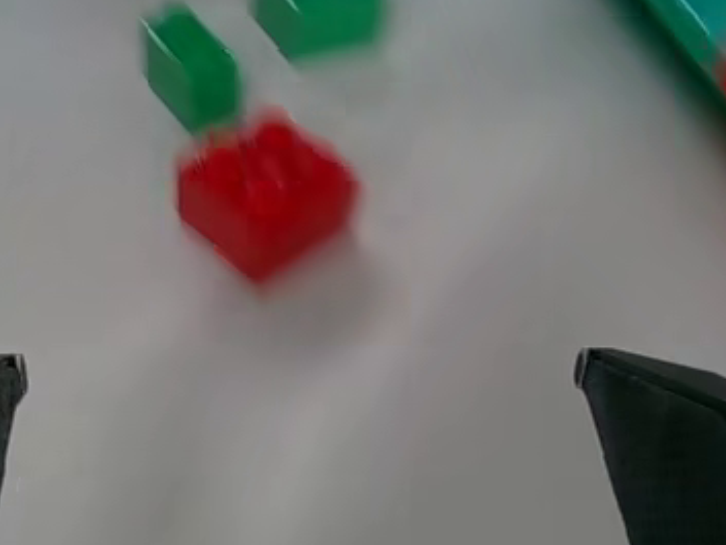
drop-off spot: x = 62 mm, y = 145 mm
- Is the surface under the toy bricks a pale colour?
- Yes, it's pale.
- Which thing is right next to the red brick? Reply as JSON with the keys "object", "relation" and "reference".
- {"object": "green block", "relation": "next to", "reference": "red brick"}
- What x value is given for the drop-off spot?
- 62 mm
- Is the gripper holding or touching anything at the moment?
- No, there is nothing between its jaws and it doesn't appear to be touching anything.
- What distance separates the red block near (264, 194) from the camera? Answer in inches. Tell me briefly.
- The distance from the camera to the red block near (264, 194) is 7.3 in.
